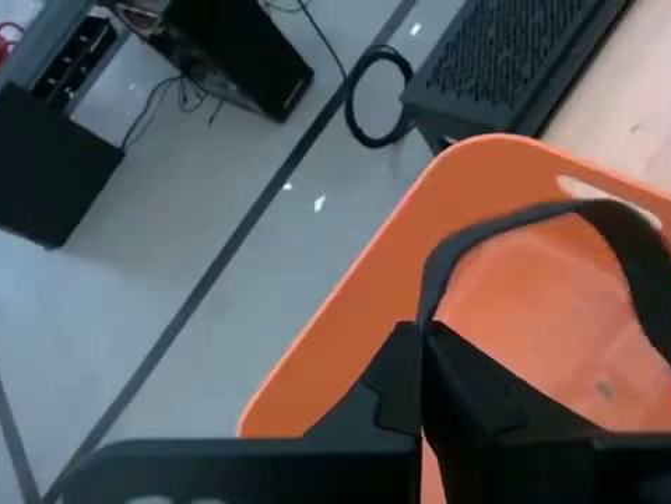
Question: Let me check the distance from the spot at (x=281, y=286) to the spot at (x=39, y=139). Answer in m. No need to be exact. Use a full sentence.
Answer: The direct distance between the spot at (x=281, y=286) and the spot at (x=39, y=139) works out to 1.4m.

Question: What's the distance between the spot at (x=599, y=244) and the spot at (x=32, y=81)? Answer in m. No need to be exact. Use a full sentence.
Answer: The distance of the spot at (x=599, y=244) from the spot at (x=32, y=81) is about 2.3m.

Question: Which is at less depth: the spot at (x=281, y=286) or the spot at (x=32, y=81)? Use a full sentence.
Answer: The spot at (x=281, y=286) and the spot at (x=32, y=81) differ in depth, and the closer of them is the spot at (x=281, y=286).

Question: camera to the spot at (x=4, y=199) distance pls
Answer in m. No need to be exact. Use a full sentence.
Answer: In camera coordinates, the spot at (x=4, y=199) has a depth of 2.0m.

Question: Given the spot at (x=599, y=244) and the spot at (x=81, y=272), return the one farther from the camera. Use a full sentence.
Answer: Comparing the spot at (x=599, y=244) with the spot at (x=81, y=272), the object at greater depth is the spot at (x=81, y=272).

Question: Is the distance from the camera to the spot at (x=271, y=403) smaller than the distance from the camera to the spot at (x=39, y=139)? Reply YES or NO.
Answer: YES.

Question: Determine the distance from the spot at (x=4, y=199) to the spot at (x=271, y=403). Answer in m. No need to be exact. Use a full sentence.
Answer: The distance from the spot at (x=4, y=199) to the spot at (x=271, y=403) is 2.3m.

